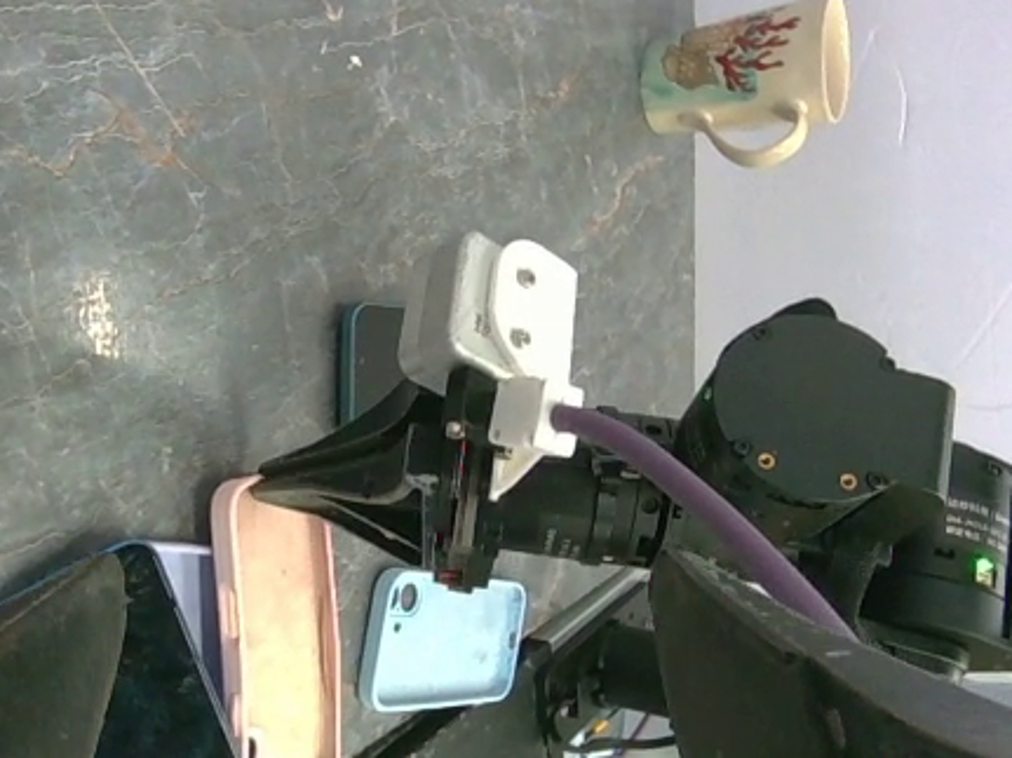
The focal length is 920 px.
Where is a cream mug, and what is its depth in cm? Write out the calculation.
Location: (773, 64)
Endpoints: (649, 119), (848, 66)
Size in the image = sqrt((848 - 649)^2 + (119 - 66)^2) = 206 px
Real size: about 15.0 cm
Depth = focal length * real size / size in the image = 920 * 15.0 / 206 = 67.0 cm
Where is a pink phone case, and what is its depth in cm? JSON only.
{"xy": [273, 555], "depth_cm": 41.5}
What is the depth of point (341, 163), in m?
0.44
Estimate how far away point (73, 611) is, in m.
0.12
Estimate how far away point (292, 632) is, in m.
0.43
